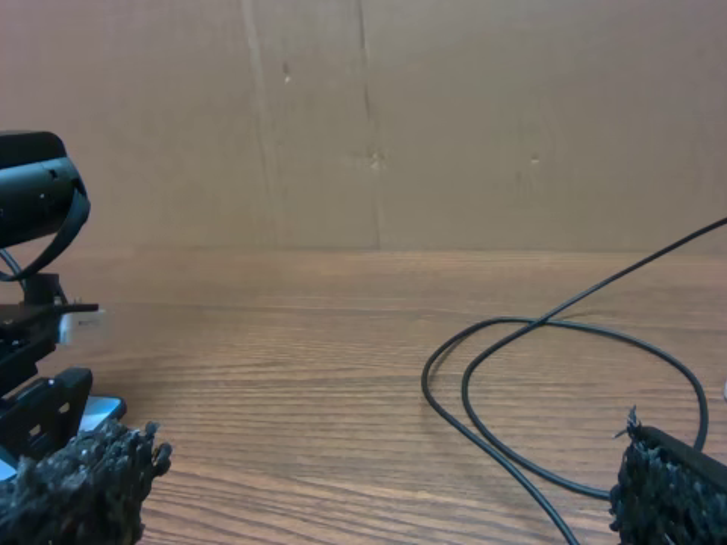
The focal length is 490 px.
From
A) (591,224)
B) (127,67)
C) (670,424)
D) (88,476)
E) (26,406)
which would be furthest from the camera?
(127,67)

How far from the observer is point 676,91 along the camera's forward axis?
48.4cm

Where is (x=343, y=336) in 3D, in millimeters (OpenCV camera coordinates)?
(-18, 61, 471)

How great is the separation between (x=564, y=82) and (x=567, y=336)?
0.893ft

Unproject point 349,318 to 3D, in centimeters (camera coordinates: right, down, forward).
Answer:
(-1.3, 4.6, 49.8)

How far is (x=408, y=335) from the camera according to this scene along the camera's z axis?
0.461 meters

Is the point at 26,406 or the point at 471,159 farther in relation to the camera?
the point at 471,159

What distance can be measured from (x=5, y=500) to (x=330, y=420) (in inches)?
12.49

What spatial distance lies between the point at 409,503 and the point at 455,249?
374 mm

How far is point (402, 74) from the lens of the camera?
0.547m

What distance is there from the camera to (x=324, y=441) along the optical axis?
352mm

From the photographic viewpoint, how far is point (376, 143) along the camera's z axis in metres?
0.587

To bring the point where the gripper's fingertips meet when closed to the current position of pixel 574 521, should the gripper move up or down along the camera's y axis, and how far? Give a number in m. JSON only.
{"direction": "down", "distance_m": 0.108}

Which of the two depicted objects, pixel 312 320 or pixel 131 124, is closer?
pixel 312 320

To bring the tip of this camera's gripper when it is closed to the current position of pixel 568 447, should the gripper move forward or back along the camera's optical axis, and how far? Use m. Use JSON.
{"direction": "forward", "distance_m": 0.225}

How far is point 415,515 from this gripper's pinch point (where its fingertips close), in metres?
0.226

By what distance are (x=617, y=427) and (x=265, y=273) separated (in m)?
0.425

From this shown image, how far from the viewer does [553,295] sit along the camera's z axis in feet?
1.623

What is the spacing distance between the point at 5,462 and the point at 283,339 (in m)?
0.222

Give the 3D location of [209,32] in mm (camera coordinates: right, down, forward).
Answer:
(-179, -282, 582)

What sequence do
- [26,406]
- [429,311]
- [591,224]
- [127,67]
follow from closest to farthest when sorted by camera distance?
[26,406], [429,311], [591,224], [127,67]

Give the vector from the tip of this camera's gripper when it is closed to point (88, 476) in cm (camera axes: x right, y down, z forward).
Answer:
(-4.7, -0.3, -1.7)

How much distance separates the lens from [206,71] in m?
0.603

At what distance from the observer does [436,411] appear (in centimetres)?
36.5

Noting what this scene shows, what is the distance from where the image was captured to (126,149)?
0.678m

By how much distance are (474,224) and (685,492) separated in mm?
540

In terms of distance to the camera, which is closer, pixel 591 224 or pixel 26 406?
pixel 26 406
